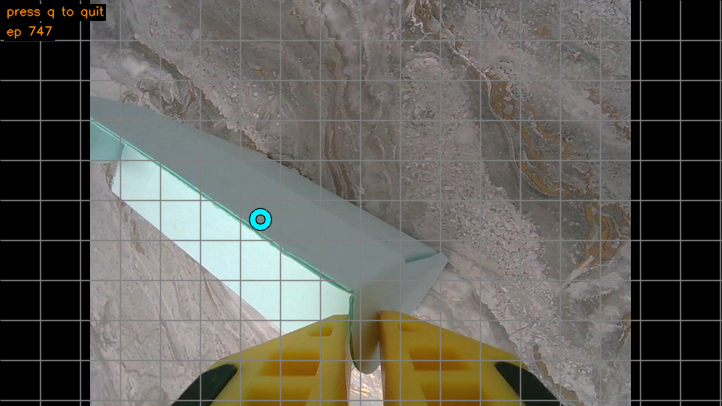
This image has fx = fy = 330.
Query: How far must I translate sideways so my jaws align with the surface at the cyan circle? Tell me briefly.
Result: 3.2 cm to the left, approximately.
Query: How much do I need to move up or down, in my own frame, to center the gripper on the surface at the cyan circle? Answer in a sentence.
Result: Moving 2.4 cm up aligns it.
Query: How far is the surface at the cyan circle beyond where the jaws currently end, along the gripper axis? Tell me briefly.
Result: 2.1 cm forward.
